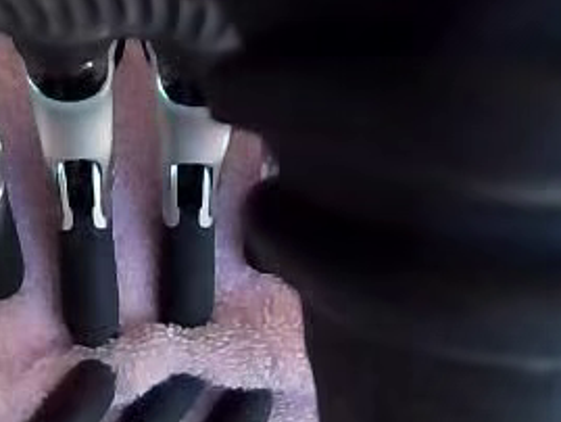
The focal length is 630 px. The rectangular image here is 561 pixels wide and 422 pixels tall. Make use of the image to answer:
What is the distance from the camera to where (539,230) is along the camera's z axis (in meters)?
0.052

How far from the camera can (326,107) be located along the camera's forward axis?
5.4 centimetres

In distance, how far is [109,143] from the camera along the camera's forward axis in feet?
0.435

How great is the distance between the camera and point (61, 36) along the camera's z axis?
7.8 cm

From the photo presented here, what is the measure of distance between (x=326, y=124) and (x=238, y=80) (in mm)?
10

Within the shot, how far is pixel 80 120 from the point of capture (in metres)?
0.122

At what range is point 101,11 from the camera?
0.071m

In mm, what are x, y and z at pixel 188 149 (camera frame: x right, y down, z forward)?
(-20, -13, 137)

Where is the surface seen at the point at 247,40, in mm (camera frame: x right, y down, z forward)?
(-3, -15, 60)

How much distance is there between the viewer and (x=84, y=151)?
0.420 feet

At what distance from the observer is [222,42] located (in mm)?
69

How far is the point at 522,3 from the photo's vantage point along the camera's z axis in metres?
0.048

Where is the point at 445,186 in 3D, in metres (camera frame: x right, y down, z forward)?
(0.012, -0.001, 0.051)

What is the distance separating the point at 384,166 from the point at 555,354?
0.76 inches
